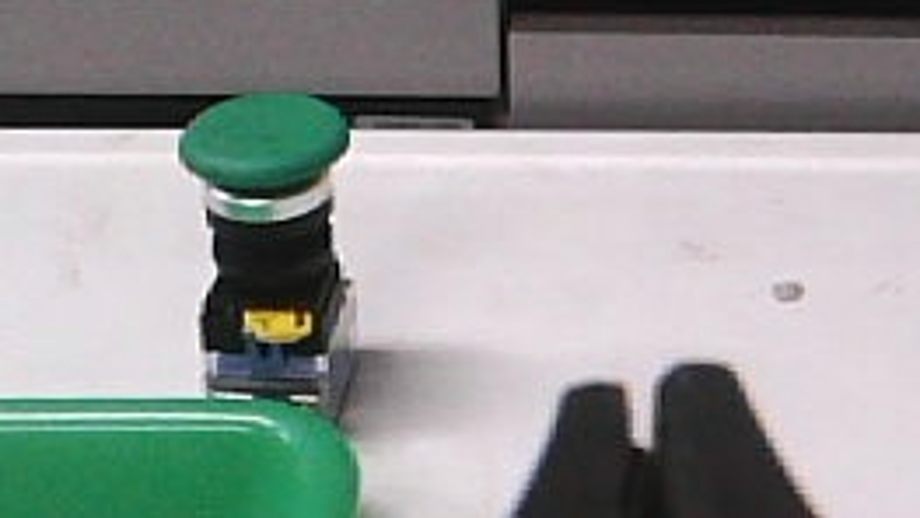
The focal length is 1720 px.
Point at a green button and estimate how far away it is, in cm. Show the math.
Location: (274, 141)
Edge pixels: (180, 145), (344, 145)
Size in the image = 344 - 180 = 164 px
Physical size: about 3.7 cm
Depth = focal length * physical size / size in the image = 1720 * 3.7 / 164 = 38.8 cm
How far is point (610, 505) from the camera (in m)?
0.09
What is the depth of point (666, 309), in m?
0.47
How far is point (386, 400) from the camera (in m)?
0.43
